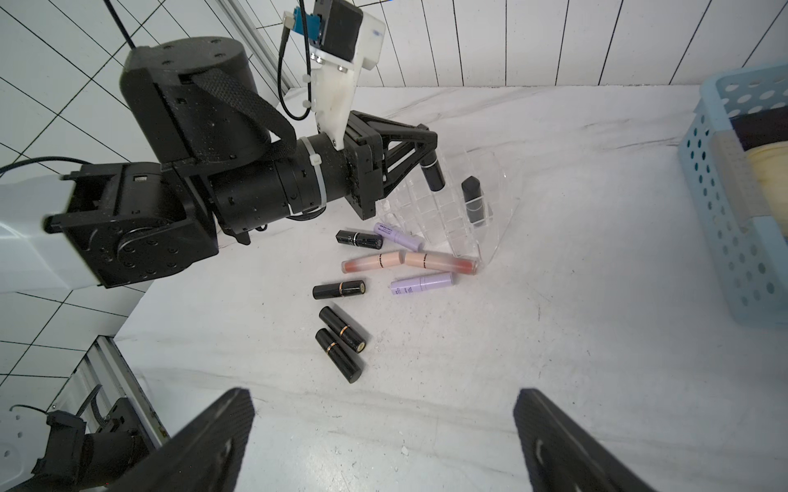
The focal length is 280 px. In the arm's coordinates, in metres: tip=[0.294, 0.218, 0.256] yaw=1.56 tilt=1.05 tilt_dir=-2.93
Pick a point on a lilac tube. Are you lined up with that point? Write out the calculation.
Lilac tube: at (420, 284)
Spot straight below the gripper: (466, 419)
Offset right in the picture ≈ -0.035 m
Offset up in the picture ≈ 0.141 m
Picture right, in the arm's axes = (cos(yaw), sin(yaw)) = (cos(1.56), sin(1.56)) = (0.011, 1.000)
Picture up, in the arm's axes = (-sin(yaw), cos(yaw)) = (-1.000, 0.011)
Move = offset right × picture right + offset up × picture up = -0.035 × (0.011, 1.000) + 0.141 × (-1.000, 0.011) = (-0.141, -0.033) m
Target = tip + move = (0.294, 0.218) + (-0.141, -0.033) = (0.153, 0.185) m
Distance to move = √((-0.141)² + (-0.033)²) = 0.145 m
Lined up (within 0.02 m)? 0.145 ≥ 0.02, so no
